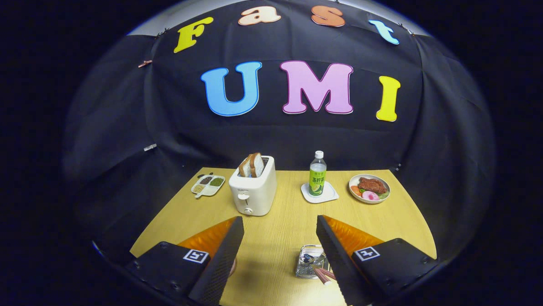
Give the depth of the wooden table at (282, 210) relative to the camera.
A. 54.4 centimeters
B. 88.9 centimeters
A
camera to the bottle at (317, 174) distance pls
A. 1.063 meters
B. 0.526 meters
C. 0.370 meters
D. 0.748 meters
B
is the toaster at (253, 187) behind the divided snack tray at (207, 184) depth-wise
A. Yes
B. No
B
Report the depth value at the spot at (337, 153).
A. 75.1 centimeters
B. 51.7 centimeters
A
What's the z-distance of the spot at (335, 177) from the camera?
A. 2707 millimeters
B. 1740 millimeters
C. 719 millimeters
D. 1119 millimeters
C
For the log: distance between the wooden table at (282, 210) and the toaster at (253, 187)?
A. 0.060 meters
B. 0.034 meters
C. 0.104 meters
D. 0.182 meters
D
